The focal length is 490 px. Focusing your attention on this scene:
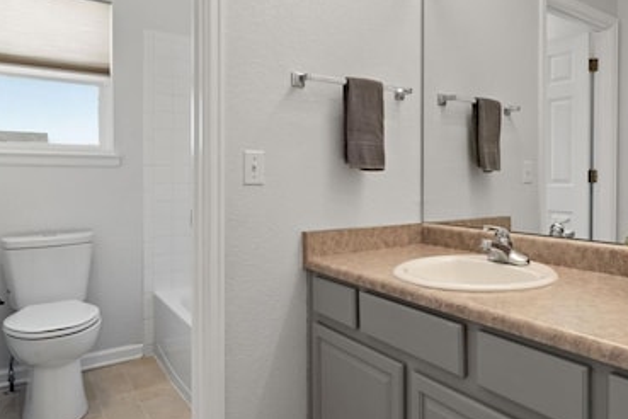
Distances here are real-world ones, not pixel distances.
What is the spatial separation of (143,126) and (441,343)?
2.41 meters

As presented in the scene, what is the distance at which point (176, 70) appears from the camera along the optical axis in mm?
3156

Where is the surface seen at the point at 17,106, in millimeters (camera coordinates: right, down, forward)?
(-1529, -562, 2886)

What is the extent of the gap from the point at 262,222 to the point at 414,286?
642mm

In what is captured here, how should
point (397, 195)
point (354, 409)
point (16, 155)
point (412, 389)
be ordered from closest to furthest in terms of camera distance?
point (412, 389) < point (354, 409) < point (397, 195) < point (16, 155)

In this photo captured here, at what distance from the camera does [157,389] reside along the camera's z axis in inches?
109

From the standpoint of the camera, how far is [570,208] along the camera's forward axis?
59.1 inches

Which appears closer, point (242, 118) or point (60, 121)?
point (242, 118)

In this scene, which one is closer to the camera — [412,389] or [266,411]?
[412,389]

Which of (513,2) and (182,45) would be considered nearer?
(513,2)

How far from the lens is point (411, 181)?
6.61 ft

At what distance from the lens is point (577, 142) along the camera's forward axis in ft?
4.87

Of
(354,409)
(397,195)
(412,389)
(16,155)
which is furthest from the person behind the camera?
(16,155)

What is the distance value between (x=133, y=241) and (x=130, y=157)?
49 centimetres

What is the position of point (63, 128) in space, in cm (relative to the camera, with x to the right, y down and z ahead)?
(-134, -46, 297)

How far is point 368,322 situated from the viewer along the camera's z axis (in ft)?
4.91

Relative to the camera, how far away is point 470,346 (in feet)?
3.77

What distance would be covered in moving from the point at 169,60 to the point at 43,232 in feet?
3.83

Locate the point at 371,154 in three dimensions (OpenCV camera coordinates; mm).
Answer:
(220, -207, 1802)

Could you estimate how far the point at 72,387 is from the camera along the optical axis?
2.46 m

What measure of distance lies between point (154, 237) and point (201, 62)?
179 cm

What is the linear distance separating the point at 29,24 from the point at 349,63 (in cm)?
193

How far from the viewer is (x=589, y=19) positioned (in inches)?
54.3
